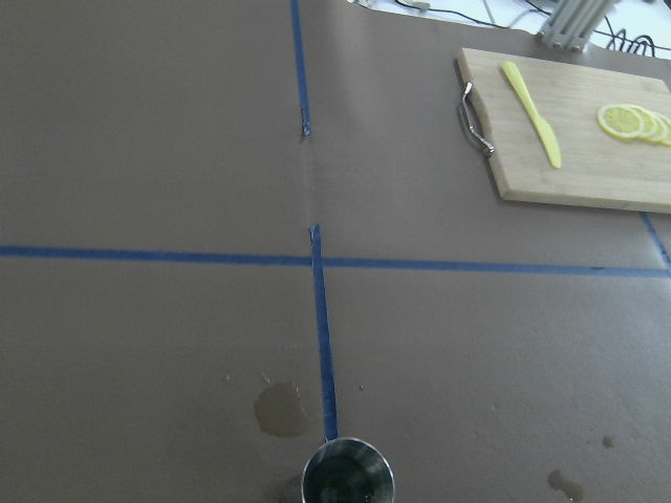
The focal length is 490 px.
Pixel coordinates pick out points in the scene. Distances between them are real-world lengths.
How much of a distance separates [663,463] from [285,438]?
32.7 centimetres

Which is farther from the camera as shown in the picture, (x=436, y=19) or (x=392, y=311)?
(x=436, y=19)

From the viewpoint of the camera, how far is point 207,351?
0.38 metres

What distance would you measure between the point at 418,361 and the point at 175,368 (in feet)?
0.65

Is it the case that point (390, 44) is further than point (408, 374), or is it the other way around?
point (390, 44)

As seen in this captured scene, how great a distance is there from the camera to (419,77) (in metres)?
0.61

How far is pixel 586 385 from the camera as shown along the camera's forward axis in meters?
0.44

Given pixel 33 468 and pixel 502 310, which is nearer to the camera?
pixel 33 468

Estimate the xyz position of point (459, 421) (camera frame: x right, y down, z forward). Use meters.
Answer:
(0.101, 0.136, 0.396)

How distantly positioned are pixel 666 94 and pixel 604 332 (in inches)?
16.97

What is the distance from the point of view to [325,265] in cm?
44.4

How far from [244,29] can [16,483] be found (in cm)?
50.7

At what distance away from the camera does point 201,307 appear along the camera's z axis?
1.303ft

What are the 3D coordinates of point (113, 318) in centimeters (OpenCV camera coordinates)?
(-17.2, 4.9, 37.7)

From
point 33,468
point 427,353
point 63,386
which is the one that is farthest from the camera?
point 427,353

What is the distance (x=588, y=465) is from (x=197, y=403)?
0.32 meters

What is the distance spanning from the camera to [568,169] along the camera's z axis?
56.1 centimetres

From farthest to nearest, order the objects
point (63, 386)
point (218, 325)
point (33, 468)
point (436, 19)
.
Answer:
1. point (436, 19)
2. point (218, 325)
3. point (63, 386)
4. point (33, 468)

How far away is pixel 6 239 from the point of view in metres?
0.39

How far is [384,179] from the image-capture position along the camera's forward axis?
1.682 feet

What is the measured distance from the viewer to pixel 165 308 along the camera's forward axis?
0.39m

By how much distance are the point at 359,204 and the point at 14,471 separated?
1.138ft

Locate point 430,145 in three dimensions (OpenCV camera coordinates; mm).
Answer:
(107, -124, 554)
